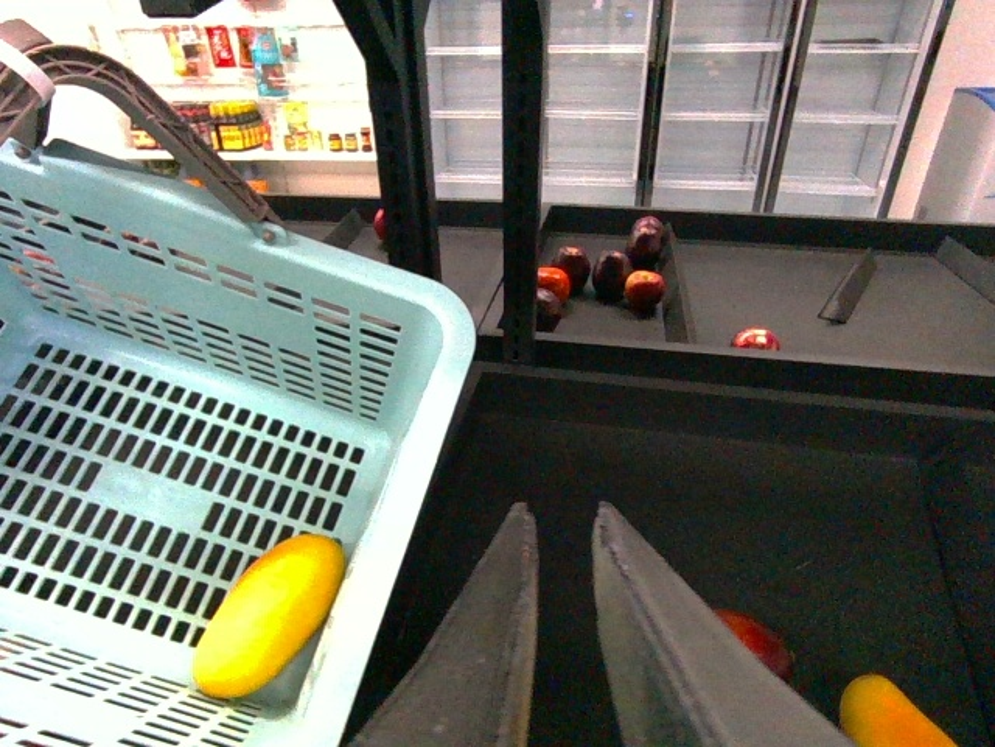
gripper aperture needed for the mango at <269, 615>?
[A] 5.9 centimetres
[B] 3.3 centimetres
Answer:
A
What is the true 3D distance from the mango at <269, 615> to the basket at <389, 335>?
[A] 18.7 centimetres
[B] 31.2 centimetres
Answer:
A
